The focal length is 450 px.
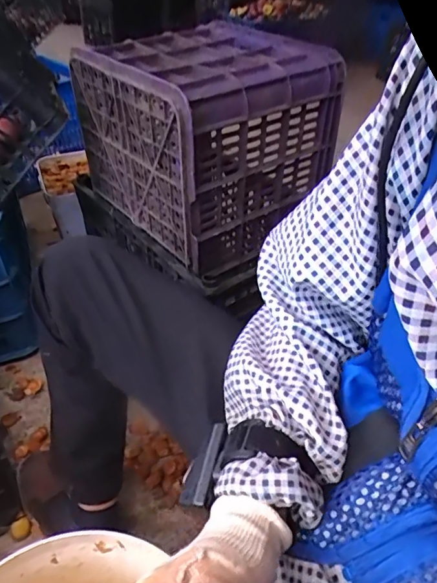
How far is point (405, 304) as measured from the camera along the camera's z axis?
178mm

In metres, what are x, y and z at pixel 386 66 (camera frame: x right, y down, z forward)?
(0.944, -1.268, 2.524)

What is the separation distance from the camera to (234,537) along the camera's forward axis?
0.262 m

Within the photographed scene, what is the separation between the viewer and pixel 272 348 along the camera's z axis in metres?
0.383

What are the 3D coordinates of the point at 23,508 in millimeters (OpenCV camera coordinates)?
(-292, 325, 671)

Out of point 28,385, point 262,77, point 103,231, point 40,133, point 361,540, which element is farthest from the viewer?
point 103,231

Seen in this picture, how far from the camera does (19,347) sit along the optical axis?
92.3 centimetres

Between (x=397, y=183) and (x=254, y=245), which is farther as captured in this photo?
(x=254, y=245)

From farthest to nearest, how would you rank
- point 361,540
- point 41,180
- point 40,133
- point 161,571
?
point 41,180, point 40,133, point 361,540, point 161,571

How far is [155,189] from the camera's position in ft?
2.363

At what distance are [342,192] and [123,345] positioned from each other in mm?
303

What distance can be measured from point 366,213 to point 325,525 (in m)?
0.210

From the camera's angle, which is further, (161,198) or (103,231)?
(103,231)

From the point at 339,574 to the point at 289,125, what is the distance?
23.39 inches

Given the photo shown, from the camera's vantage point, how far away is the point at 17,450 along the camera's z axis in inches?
30.63

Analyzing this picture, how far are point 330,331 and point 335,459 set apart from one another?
3.82 inches

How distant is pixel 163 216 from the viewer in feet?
2.388

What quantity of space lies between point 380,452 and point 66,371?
1.156 ft

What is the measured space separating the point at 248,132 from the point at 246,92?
0.057 metres

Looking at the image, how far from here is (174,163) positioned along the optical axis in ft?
2.087

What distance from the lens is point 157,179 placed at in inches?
27.28

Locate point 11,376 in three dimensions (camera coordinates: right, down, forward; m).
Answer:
(-0.415, 0.171, 0.900)
